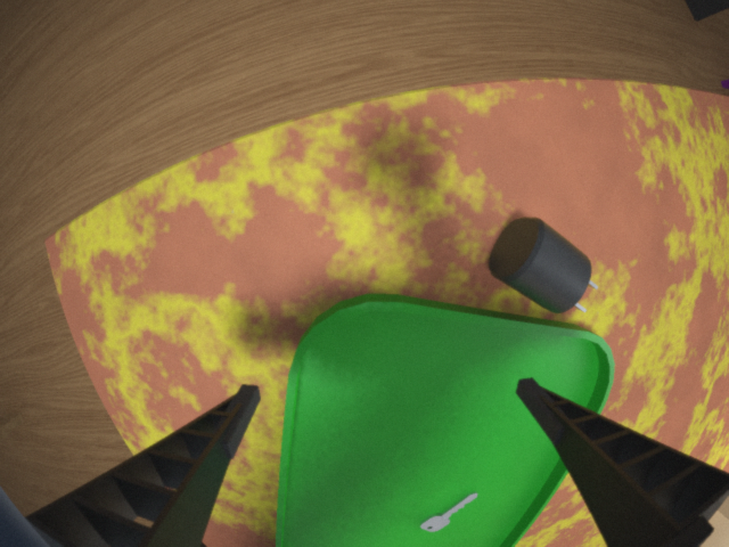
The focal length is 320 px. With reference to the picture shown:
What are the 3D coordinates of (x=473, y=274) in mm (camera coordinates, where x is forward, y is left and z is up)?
(150, -53, 0)

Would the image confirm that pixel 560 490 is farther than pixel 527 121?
Yes

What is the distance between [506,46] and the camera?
0.795 meters

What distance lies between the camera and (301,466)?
0.165m

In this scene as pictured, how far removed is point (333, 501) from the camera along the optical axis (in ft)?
0.563

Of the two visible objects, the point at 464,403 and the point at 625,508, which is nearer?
the point at 625,508

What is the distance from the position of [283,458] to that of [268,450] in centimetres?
2.2

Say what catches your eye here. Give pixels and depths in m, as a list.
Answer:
- key (443, 517): 0.175 m
- plug (541, 264): 0.111 m
- tray (425, 422): 0.161 m

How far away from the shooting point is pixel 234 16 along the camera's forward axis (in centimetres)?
74.7

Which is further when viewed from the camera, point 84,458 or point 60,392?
point 84,458

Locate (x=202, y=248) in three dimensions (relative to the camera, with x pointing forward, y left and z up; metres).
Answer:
(0.143, 0.080, 0.012)

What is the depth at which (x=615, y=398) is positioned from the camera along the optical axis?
0.172 meters

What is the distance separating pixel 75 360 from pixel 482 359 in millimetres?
1553

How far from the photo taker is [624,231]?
14.9 centimetres

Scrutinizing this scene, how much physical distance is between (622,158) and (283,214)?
199 mm

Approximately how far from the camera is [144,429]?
16.2 centimetres

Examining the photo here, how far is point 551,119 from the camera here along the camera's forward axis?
0.449ft

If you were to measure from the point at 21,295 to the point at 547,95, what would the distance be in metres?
1.885
